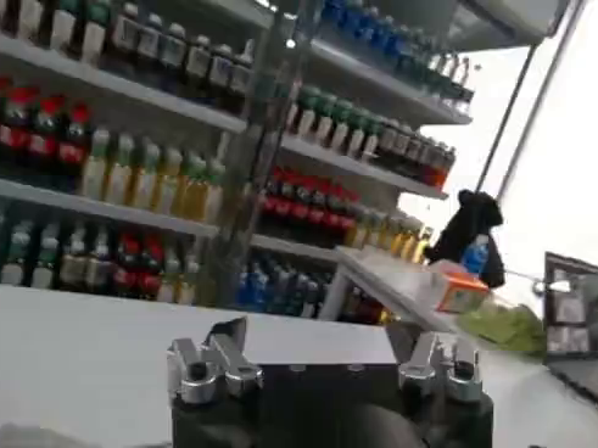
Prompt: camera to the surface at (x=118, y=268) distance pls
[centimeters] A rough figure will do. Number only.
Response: 123

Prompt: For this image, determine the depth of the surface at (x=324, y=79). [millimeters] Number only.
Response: 1579

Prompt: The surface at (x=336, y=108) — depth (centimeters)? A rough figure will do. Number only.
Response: 146

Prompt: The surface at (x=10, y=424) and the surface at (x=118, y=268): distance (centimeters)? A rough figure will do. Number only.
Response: 99

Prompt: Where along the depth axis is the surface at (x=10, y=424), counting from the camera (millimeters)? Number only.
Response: 293

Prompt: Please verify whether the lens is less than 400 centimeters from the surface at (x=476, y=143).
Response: Yes.

